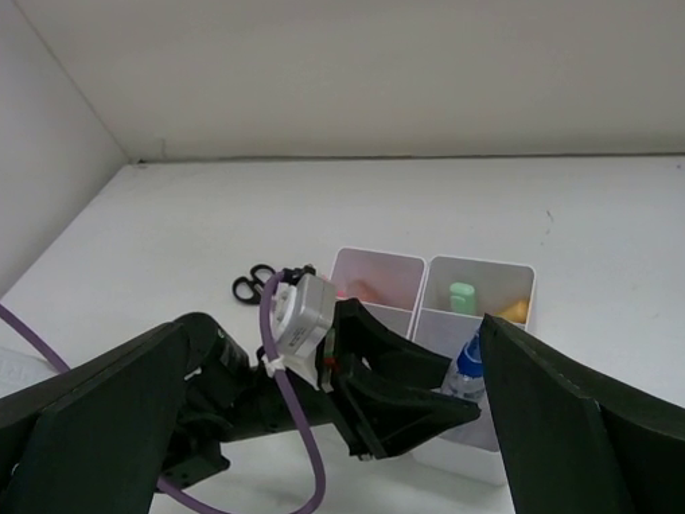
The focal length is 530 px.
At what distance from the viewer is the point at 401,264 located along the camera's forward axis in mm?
515

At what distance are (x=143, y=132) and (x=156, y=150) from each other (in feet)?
0.144

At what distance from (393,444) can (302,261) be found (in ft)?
1.241

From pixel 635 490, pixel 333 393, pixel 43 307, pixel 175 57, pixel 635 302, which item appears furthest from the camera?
pixel 175 57

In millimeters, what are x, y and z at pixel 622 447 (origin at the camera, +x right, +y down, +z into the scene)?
(38, 26, 70)

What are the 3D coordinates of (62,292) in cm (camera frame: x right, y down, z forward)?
(-44.6, 5.7, 84.8)

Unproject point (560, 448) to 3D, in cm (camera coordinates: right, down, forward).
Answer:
(3.8, 3.4, 9.1)

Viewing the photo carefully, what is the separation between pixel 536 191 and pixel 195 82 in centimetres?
58.9

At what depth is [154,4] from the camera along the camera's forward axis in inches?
32.44

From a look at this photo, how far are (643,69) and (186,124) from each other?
75.2cm

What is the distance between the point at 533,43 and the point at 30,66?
2.796ft

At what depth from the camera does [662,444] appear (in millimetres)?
62

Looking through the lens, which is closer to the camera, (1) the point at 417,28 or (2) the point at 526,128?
(1) the point at 417,28

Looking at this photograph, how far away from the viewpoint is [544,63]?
67.9 centimetres

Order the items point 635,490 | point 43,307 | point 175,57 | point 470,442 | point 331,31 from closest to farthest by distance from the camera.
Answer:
point 635,490 < point 470,442 < point 331,31 < point 43,307 < point 175,57

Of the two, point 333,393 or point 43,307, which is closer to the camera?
point 333,393

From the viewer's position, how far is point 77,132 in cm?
104.0

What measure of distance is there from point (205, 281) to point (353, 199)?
249 millimetres

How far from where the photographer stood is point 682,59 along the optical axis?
2.025ft

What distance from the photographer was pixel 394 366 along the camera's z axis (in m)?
0.426

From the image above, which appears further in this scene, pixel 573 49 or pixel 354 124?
pixel 354 124

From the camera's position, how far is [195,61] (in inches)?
34.56

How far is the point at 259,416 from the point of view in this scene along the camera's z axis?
401mm
